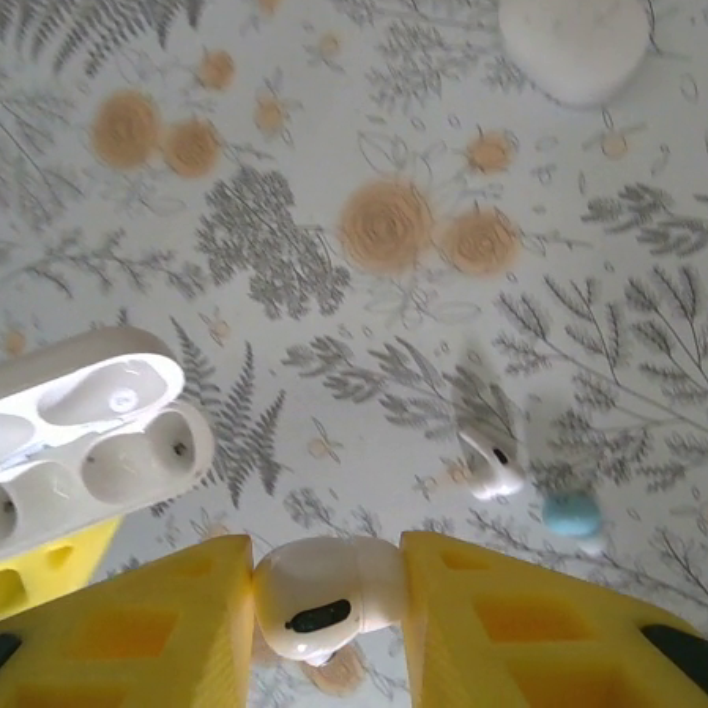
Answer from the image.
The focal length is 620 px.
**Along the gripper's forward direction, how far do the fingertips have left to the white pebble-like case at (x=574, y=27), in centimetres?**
The white pebble-like case at (x=574, y=27) is 18.3 cm ahead.

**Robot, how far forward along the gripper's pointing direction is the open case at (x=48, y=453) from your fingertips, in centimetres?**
3.8 cm from the fingertips.

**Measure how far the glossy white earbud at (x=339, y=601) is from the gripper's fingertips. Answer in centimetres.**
My estimate: 1.1 cm.

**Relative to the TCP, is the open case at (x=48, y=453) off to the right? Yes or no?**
No

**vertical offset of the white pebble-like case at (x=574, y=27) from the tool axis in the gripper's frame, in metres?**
The up/down move of the end effector in its own frame that lines it up with the white pebble-like case at (x=574, y=27) is 0.077 m up.

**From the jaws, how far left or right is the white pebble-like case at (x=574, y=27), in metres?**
Estimate: 0.095 m to the right.

